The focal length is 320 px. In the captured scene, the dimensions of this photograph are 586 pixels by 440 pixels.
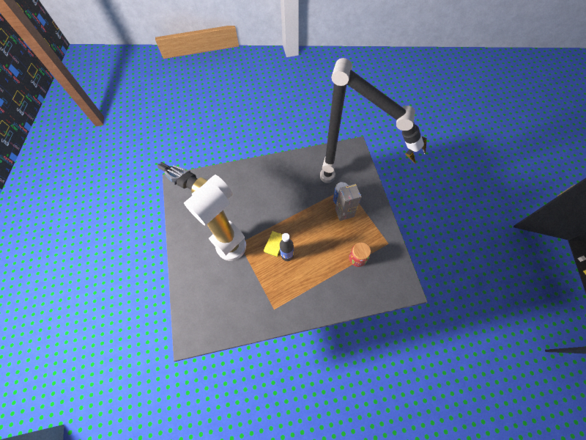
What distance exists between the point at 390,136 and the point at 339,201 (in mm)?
1528

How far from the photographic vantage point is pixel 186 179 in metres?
1.27

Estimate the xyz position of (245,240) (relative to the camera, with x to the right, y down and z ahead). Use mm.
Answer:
(-223, 94, 1510)

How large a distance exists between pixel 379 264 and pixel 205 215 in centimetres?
82.1

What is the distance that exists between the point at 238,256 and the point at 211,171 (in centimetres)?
51.1

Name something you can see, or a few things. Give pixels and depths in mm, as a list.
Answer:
- box (347, 202): 1398 mm
- jar (360, 254): 1382 mm
- sponge (273, 244): 1497 mm

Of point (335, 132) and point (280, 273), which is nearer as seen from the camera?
point (335, 132)

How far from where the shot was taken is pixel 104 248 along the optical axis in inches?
92.74

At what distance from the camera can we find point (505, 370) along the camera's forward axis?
1982mm

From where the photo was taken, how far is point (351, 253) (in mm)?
1406

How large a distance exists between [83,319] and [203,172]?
1.37m

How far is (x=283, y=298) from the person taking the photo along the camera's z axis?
1422 millimetres

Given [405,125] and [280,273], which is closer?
[405,125]

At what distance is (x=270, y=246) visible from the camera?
149.3cm

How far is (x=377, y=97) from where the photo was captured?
110.3cm

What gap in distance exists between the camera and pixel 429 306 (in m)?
2.15

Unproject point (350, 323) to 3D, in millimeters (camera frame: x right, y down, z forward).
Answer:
(374, 674, 2111)

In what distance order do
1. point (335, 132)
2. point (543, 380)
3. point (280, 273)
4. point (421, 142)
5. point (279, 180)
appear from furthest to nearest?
point (543, 380)
point (279, 180)
point (280, 273)
point (335, 132)
point (421, 142)
